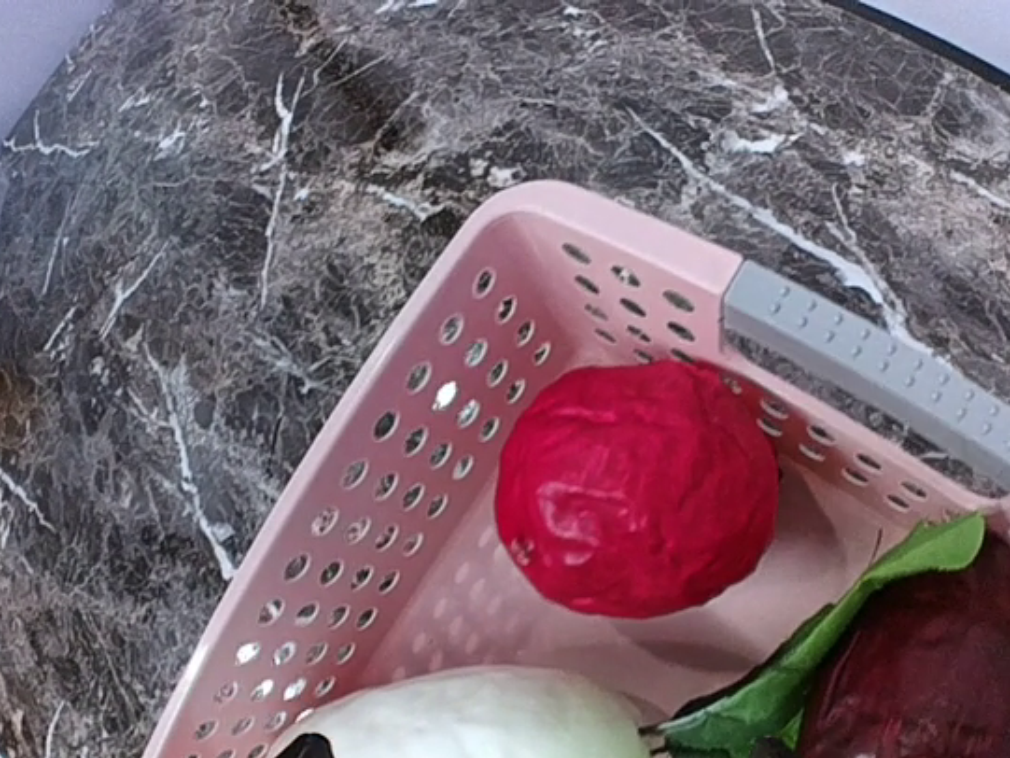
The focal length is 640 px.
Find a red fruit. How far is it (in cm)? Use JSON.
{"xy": [639, 471], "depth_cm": 13.7}
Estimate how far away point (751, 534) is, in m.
0.144
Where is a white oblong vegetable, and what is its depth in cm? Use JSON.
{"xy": [482, 757], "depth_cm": 14.6}
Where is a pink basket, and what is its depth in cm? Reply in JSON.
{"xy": [378, 577], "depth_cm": 19.3}
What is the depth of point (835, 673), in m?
0.132
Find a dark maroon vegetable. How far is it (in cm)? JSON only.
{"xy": [934, 704], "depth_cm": 10.9}
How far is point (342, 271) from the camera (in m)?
0.267
